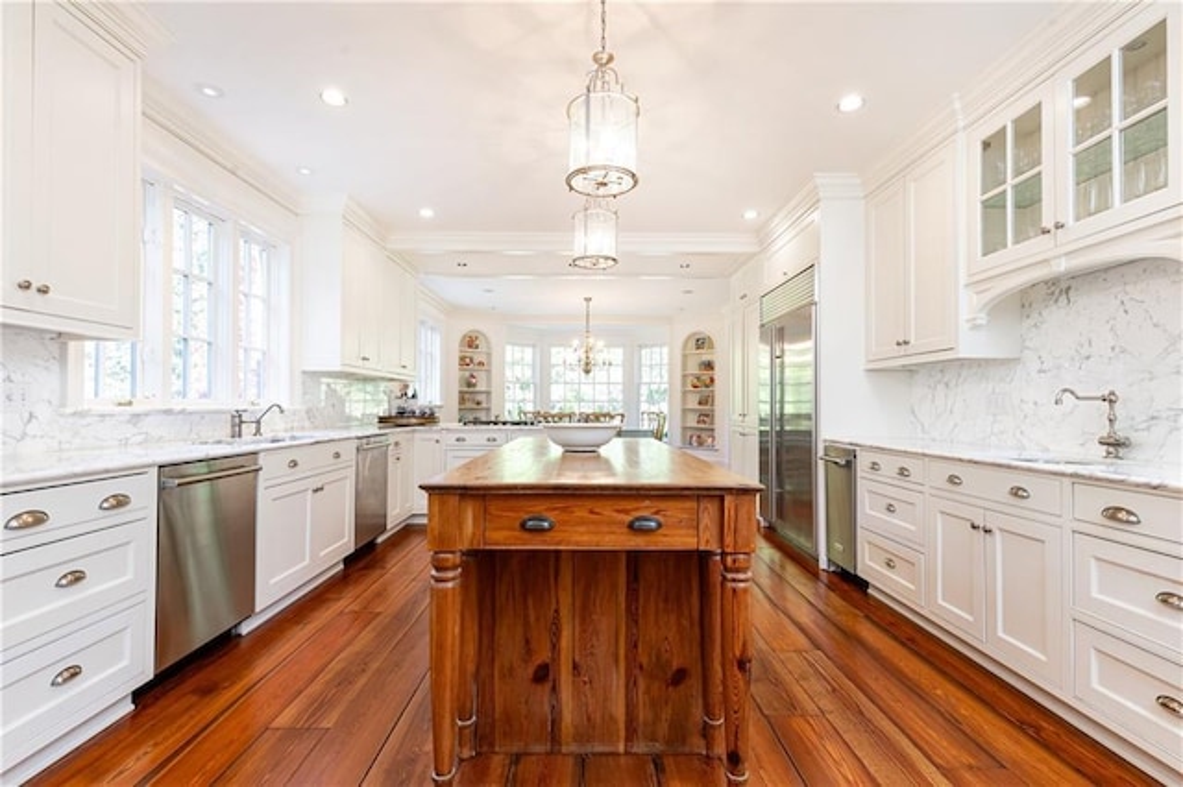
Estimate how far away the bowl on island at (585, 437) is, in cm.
222.5
